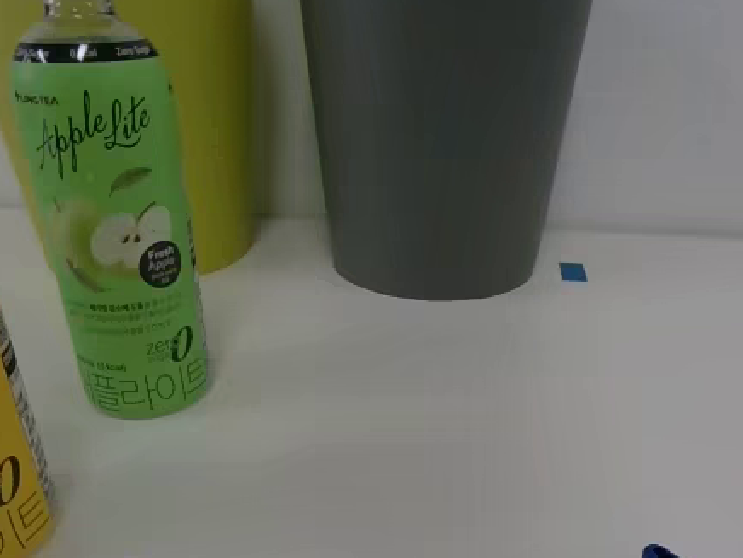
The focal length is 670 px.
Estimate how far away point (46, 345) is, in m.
0.393
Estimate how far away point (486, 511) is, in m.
0.276
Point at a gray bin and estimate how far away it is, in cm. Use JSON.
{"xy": [443, 75], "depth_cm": 38.0}
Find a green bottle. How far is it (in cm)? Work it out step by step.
Position in the image: (97, 125)
Edges: (33, 178), (179, 155)
Size in the image = sqrt((179 - 33)**2 + (178 - 155)**2) = 148 px
Physical size ~ 5.9 cm
Distance = focal length * physical size / size in the image = 670 * 5.9 / 148 = 26.7 cm
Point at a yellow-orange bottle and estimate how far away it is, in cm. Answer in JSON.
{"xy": [17, 473], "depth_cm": 23.1}
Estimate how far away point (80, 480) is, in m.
0.288
